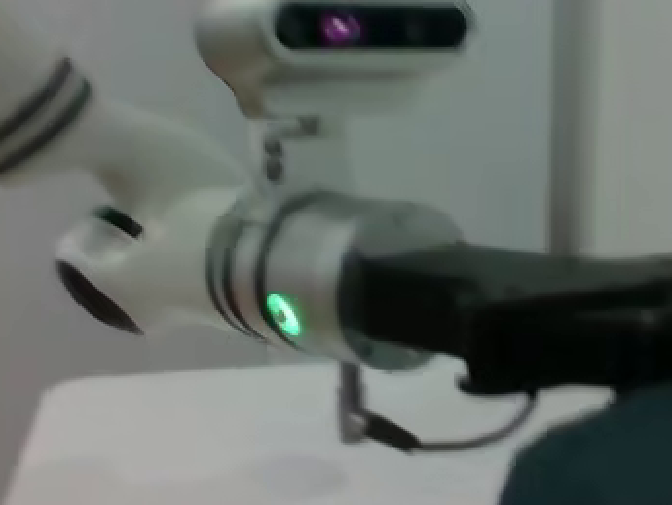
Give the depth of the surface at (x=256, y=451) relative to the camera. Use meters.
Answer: 0.649 meters
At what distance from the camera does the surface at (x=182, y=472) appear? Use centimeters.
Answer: 62.1 centimeters
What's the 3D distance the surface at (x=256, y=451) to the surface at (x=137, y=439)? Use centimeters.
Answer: 6.5 centimeters
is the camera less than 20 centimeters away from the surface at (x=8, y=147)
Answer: no
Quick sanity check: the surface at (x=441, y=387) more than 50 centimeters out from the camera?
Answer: yes
